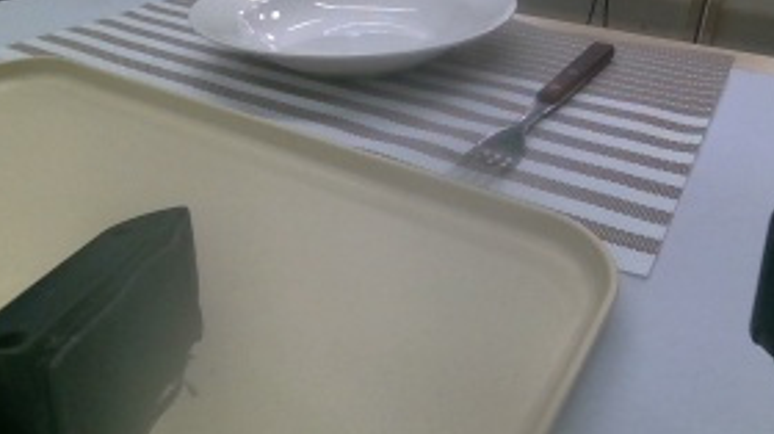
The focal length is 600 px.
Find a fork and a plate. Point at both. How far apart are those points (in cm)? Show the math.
Fork: at (496, 156), depth: about 29.0 cm
Plate: at (360, 17), depth: about 44.8 cm
Gap across the image: about 13.8 cm
Depth gap = 44.8 - 29.0 = 15.8 cm
Distance = sqrt(gap across the image^2 + depth gap^2) = sqrt(13.8^2 + 15.8^2) = 21.0 cm
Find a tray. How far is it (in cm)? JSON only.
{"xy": [404, 294], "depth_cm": 20.4}
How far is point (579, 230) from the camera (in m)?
0.22
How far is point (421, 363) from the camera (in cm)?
17.8
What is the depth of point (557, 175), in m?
0.28
